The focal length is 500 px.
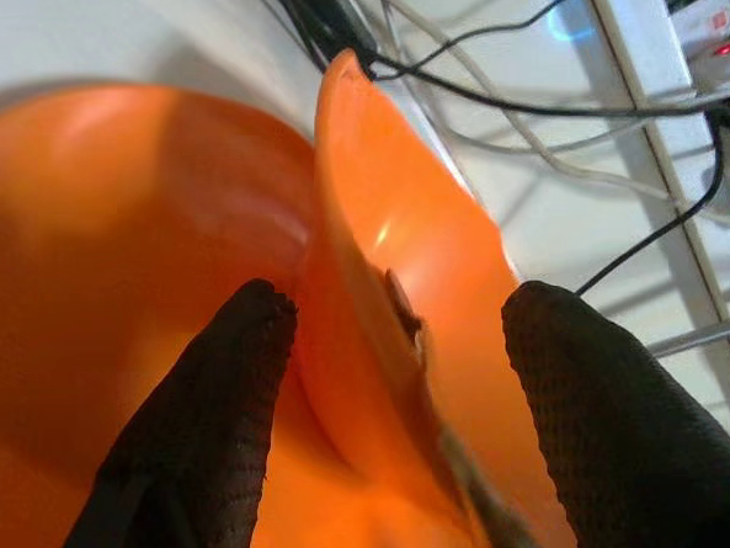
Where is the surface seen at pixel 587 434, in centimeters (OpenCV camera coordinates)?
(3.1, 2.2, 6.8)

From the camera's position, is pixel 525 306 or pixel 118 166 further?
pixel 118 166

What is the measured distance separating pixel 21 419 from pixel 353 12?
1.287 feet

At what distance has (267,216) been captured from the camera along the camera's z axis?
0.654 feet

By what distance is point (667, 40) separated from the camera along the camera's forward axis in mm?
398

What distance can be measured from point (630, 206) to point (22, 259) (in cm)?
52.1

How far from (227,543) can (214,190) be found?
13.7 cm

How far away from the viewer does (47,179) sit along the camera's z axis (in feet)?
0.404

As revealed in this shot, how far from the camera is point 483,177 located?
497mm

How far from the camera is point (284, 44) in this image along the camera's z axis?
1.095 feet

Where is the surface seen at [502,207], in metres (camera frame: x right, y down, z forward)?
(0.142, -0.068, 0.511)

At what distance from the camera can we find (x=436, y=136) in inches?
18.75

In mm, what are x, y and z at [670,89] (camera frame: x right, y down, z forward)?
(256, -155, 416)

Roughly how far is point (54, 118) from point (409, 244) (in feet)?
0.559

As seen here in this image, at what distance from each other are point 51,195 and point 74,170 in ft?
0.037

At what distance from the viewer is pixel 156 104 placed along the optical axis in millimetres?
158

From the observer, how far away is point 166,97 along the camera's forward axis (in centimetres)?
16.1

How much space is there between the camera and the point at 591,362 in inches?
2.87

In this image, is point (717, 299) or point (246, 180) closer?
point (246, 180)

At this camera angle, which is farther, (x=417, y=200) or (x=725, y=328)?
(x=725, y=328)

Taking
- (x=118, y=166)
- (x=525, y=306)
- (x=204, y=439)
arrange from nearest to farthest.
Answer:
(x=204, y=439) < (x=525, y=306) < (x=118, y=166)

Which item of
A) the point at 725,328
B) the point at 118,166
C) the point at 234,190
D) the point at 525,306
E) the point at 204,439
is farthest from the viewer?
the point at 725,328

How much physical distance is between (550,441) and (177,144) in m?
0.145
